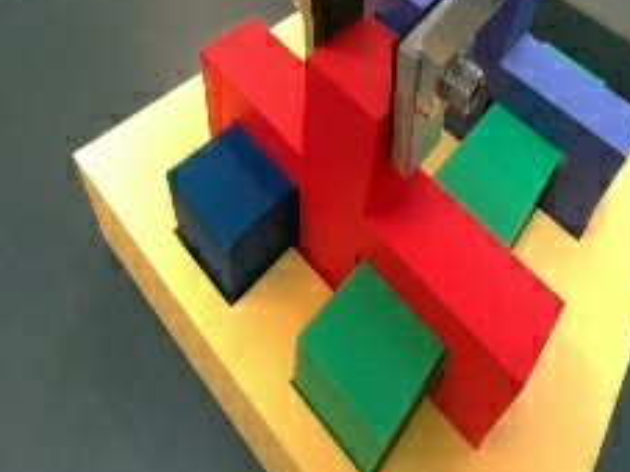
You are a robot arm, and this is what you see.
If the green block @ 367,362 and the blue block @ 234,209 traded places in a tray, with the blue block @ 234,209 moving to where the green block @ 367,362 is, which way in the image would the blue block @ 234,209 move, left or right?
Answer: right
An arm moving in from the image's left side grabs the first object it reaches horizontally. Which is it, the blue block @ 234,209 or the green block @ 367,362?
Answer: the blue block
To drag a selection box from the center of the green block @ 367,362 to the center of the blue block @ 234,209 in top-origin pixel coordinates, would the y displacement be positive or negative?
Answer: negative
